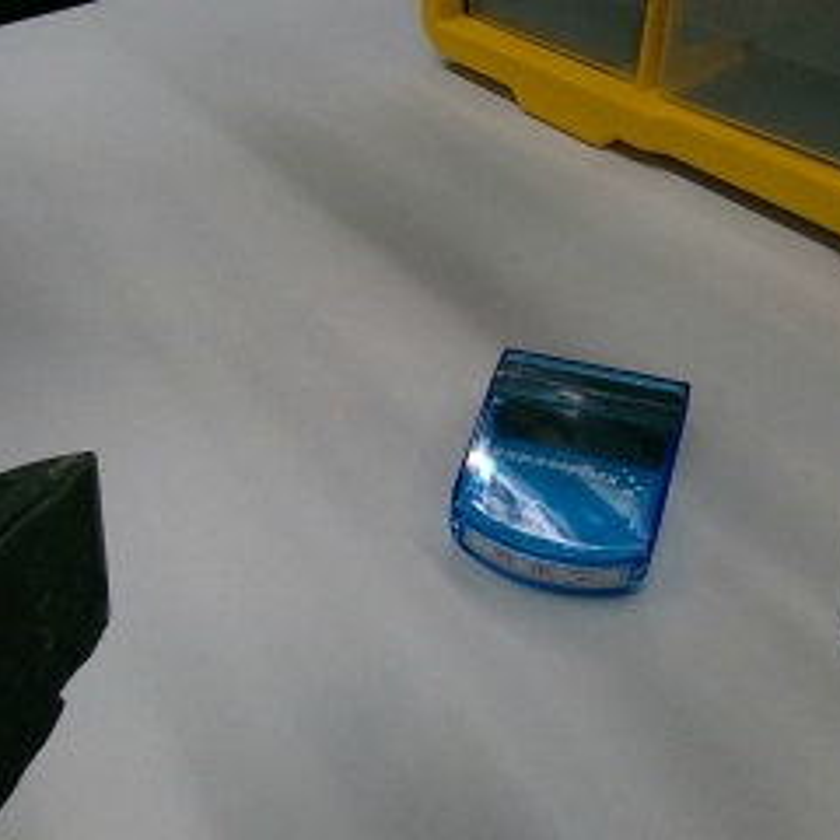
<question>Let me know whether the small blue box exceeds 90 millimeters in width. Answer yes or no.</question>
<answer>No</answer>
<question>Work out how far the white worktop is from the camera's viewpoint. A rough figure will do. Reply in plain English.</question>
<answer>The white worktop is at a depth of 293 millimeters.</answer>
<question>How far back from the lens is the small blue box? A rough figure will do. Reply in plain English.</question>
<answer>The small blue box is at a depth of 178 millimeters.</answer>
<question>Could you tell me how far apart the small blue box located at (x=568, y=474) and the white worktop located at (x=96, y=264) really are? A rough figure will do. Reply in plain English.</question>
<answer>From the small blue box to the white worktop it is 207 millimeters.</answer>
